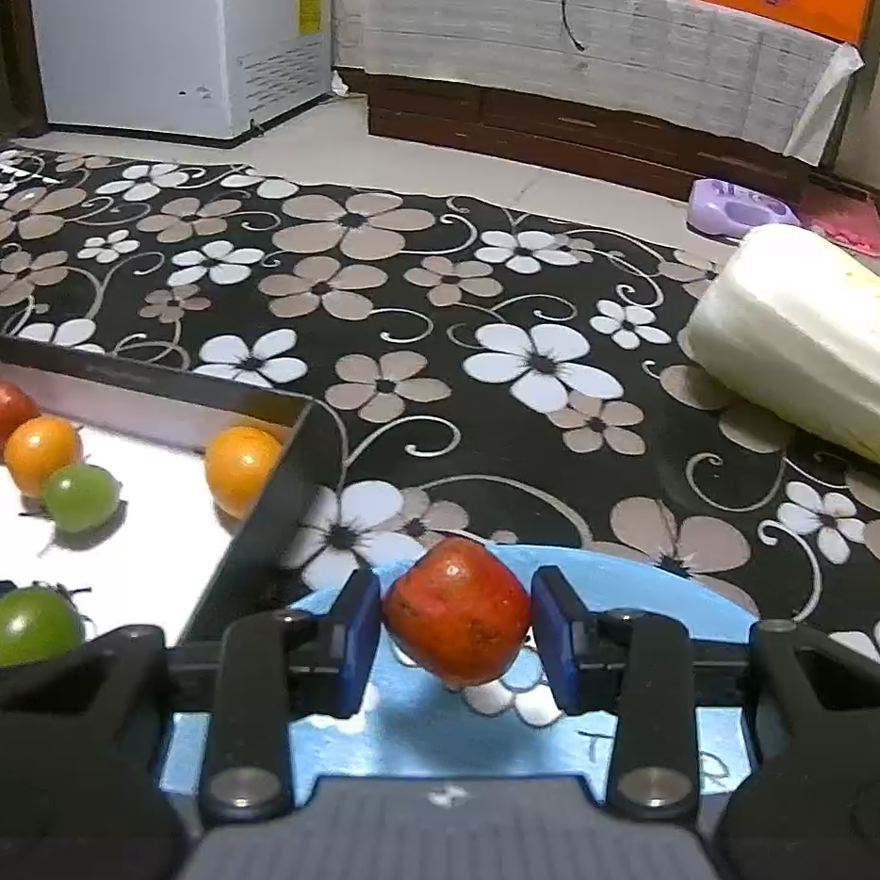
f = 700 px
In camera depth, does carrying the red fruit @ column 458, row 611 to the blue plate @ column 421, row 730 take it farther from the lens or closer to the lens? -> Farther.
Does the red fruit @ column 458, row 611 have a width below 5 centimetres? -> Yes.
